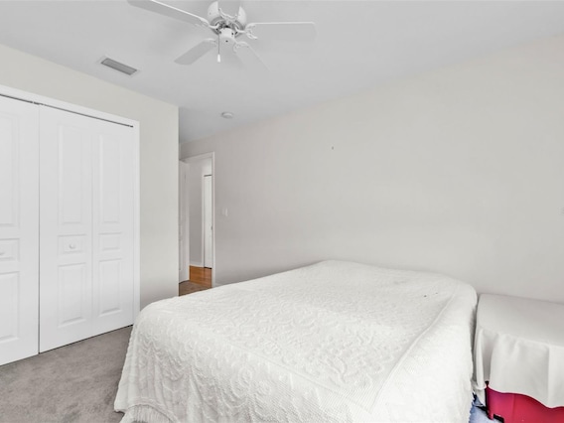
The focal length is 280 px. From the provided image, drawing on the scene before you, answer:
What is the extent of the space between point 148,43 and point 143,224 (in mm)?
1654

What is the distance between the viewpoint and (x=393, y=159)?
258 cm

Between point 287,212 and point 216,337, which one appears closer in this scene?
point 216,337

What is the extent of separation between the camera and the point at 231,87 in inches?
106

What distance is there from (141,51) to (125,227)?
1.56 m

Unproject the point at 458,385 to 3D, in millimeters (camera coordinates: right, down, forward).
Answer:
(710, 703, 1132)

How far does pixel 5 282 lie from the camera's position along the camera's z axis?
2.03 metres

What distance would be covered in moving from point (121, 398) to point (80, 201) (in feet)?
5.52

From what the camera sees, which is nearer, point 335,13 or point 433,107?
point 335,13

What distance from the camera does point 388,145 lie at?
2.61 m

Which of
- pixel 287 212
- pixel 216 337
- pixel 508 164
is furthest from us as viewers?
pixel 287 212

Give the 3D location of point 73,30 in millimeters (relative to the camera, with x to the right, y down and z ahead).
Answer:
(-1398, -1217, 1854)

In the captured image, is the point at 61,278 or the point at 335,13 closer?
the point at 335,13

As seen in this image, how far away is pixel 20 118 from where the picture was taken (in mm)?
2110

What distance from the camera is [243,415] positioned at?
95 cm

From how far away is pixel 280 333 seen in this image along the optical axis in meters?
1.25

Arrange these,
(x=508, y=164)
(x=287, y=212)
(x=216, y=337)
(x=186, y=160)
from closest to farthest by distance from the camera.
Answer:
(x=216, y=337), (x=508, y=164), (x=287, y=212), (x=186, y=160)

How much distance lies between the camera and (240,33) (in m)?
1.67

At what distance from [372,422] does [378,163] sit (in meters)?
2.27

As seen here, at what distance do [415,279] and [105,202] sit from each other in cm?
274

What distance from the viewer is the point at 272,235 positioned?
348cm

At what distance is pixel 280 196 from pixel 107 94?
6.63 ft

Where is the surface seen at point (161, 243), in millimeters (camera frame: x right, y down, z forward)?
(-1300, 346, 2982)
